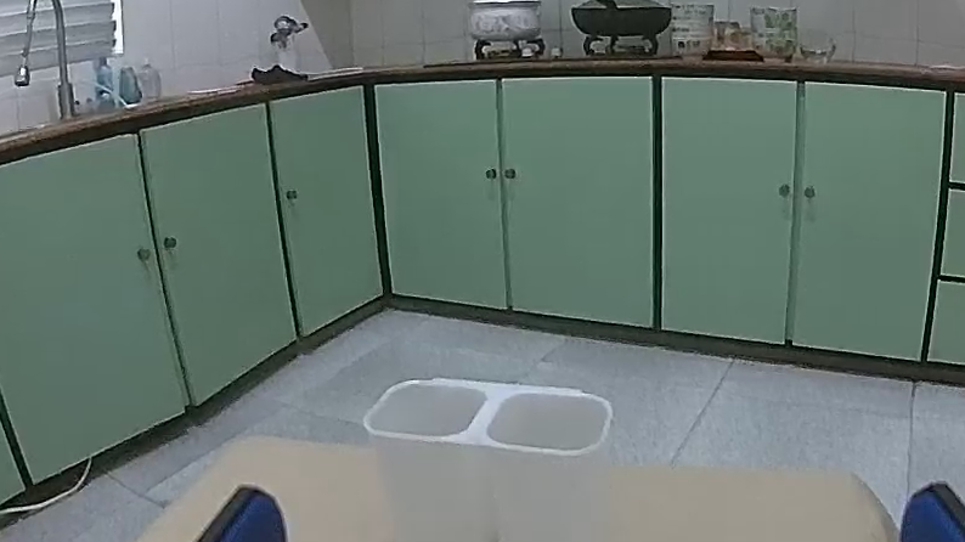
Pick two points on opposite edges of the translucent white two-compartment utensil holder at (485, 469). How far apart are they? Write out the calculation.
True size ≈ 14.3 cm
Edges: (381, 476), (607, 497)
Size in pixels = √((607 − 381)² + (497 − 476)²) = 227 px
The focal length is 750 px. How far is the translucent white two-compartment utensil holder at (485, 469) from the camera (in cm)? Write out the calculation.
Distance from the camera = focal length × true size / size in pixels = 750 × 14.3 / 227 = 47.2 cm
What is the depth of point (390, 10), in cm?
269.3
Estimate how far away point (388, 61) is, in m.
2.766
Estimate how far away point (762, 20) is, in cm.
177.4
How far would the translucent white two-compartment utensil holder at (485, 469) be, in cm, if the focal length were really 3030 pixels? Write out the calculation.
Distance from the camera = focal length × true size / size in pixels = 3030 × 14.3 / 227 = 190.9 cm
